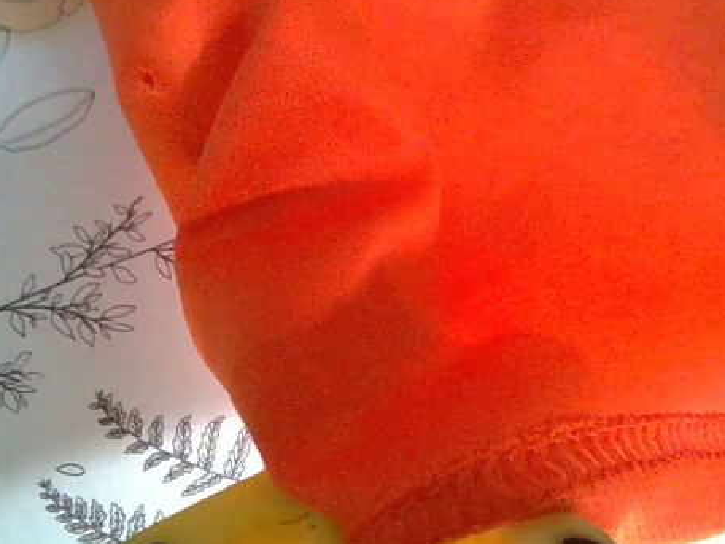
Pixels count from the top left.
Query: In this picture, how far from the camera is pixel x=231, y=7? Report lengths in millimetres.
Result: 122 millimetres
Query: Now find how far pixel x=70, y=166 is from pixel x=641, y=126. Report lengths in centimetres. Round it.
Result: 14 centimetres
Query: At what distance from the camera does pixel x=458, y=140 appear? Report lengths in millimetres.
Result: 146 millimetres
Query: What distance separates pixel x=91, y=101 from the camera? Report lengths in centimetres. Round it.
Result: 12 centimetres
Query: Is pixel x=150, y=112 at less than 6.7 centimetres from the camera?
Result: no
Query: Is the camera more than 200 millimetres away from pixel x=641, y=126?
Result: no
